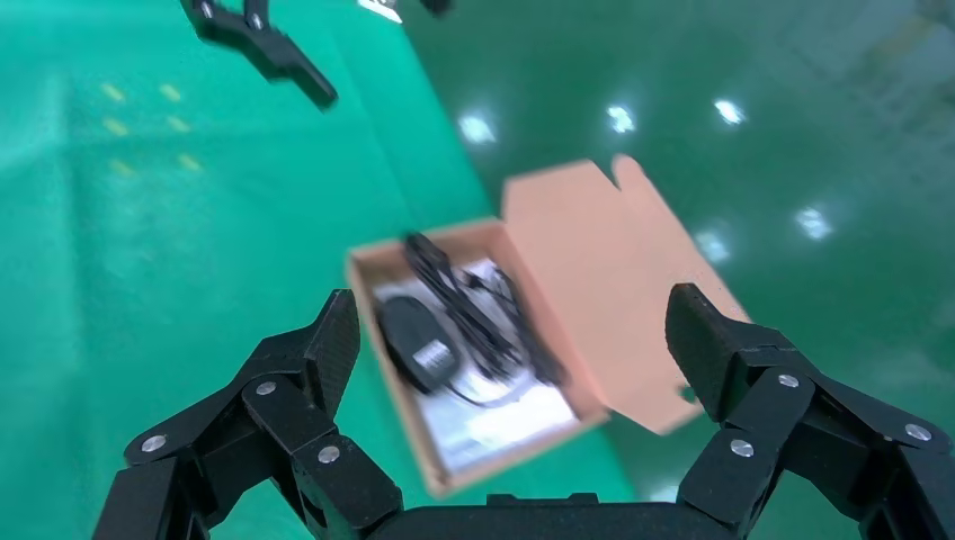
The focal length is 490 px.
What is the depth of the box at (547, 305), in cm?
53.7
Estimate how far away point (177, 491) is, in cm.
7.9
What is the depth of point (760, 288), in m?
0.678
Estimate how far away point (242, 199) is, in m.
0.540
